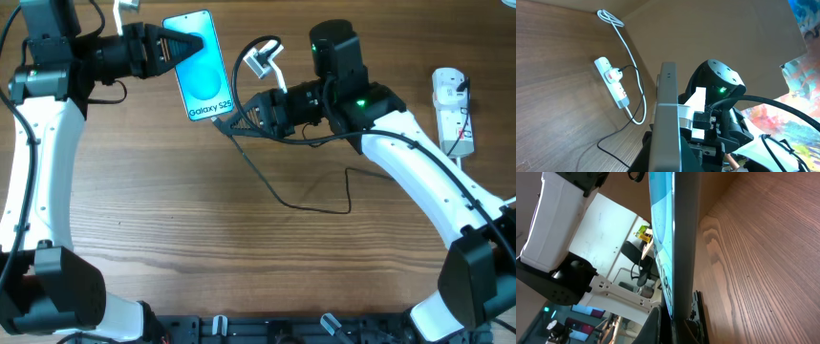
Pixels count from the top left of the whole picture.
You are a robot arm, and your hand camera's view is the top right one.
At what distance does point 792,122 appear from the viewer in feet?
7.616

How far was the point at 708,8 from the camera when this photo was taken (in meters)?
0.885

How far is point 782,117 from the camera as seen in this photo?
92.28 inches

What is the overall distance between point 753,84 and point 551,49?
0.917 m

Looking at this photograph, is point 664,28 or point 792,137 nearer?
point 664,28

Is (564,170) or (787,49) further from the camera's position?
(787,49)

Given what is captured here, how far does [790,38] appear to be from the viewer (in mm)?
839

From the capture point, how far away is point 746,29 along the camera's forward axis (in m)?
0.870

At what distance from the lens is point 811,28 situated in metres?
2.122

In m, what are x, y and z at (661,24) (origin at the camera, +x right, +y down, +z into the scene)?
(-0.037, -0.339, 0.958)

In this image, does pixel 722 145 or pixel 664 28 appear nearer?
pixel 722 145

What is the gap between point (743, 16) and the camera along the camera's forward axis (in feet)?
2.816

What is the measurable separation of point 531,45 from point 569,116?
0.205 metres

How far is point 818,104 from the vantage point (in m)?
2.282

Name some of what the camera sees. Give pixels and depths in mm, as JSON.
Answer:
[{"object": "phone", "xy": [668, 115], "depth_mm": 81}, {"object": "white lead", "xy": [611, 18], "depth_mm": 861}, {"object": "socket", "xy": [611, 82], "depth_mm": 629}]

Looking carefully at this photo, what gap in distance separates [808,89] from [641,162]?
2908 millimetres

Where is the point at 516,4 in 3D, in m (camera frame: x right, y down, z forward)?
(-0.398, -0.215, 0.452)

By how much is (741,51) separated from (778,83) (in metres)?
0.258
